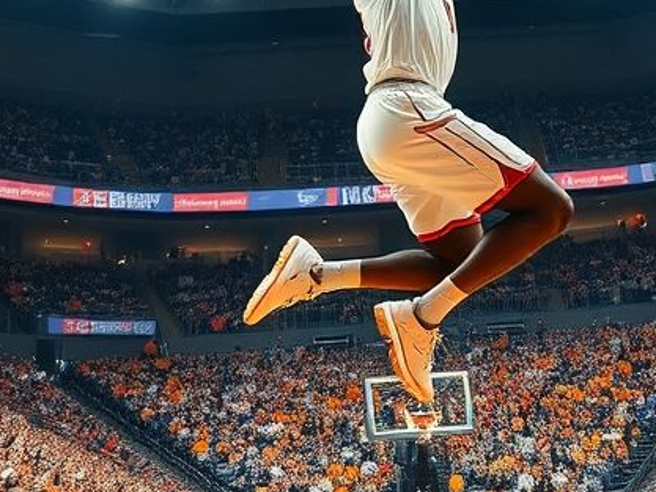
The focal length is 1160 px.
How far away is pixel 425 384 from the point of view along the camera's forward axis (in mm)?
4103

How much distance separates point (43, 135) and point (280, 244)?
6832mm

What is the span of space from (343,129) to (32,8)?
8633 millimetres

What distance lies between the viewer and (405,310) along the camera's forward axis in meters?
3.81

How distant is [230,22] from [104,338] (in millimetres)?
8603

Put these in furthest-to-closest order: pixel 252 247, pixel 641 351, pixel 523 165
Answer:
pixel 252 247
pixel 641 351
pixel 523 165

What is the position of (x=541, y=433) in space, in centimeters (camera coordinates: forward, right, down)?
(2407, 445, 385)

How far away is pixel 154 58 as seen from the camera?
32.2 m

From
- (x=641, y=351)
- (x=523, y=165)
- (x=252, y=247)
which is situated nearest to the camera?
(x=523, y=165)

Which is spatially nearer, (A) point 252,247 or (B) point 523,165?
(B) point 523,165

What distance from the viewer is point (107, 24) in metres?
30.4

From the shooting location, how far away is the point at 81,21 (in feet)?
99.7

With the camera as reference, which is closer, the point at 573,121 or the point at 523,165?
the point at 523,165

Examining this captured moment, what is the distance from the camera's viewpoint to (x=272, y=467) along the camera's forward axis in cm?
2393

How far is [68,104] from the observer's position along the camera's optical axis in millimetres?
31613

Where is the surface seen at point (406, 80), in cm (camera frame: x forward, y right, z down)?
(382, 26, -55)

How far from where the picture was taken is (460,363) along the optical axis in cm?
2637

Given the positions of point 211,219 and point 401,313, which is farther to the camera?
point 211,219

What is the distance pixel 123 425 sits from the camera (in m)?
25.9

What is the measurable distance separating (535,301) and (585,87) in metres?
6.78

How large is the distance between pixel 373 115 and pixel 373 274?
1.95 ft

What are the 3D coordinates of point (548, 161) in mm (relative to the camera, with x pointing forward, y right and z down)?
(29494, 5715, -2196)

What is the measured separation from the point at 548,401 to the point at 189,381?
8.32 meters
